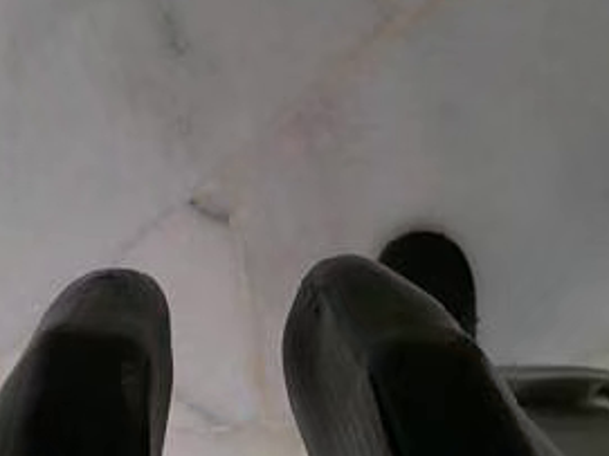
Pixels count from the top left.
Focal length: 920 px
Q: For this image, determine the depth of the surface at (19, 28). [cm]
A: 66.9 centimeters
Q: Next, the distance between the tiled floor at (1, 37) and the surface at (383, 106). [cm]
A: 28.7 centimeters
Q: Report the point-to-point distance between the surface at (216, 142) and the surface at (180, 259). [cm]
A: 8.9 centimeters
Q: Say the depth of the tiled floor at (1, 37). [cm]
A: 66.9 centimeters
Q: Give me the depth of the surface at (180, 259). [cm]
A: 67.2 centimeters
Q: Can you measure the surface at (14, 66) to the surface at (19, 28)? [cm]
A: 2.9 centimeters
